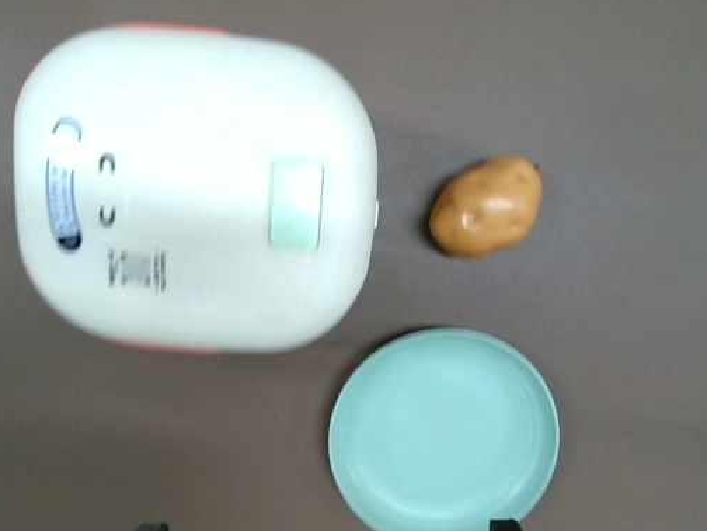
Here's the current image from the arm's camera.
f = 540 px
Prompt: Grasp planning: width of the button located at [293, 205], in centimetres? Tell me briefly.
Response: The span of the button located at [293, 205] from edge to edge is 2.6cm.

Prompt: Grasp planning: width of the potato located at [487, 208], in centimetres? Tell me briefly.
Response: The span of the potato located at [487, 208] from edge to edge is 9.0cm.

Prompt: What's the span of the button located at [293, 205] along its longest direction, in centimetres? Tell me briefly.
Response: The overall length of the button located at [293, 205] works out to 4.5cm.

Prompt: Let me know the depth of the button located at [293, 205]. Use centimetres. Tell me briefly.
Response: The estimated depth of the button located at [293, 205] from the camera is 26.7cm.

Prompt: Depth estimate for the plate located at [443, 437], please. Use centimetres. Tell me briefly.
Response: The plate located at [443, 437] sits 47.9cm from the camera.

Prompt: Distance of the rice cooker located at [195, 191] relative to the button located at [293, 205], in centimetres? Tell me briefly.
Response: Going straight from the button located at [293, 205] to the rice cooker located at [195, 191] covers 4.9cm.

